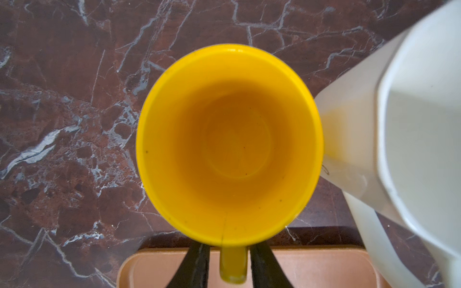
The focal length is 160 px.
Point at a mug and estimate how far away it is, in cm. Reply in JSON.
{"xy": [229, 138], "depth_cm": 14.1}
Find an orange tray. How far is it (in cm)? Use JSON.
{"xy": [312, 267], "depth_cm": 15.7}
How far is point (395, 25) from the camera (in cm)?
14.9
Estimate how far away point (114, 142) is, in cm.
18.3
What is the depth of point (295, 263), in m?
0.159
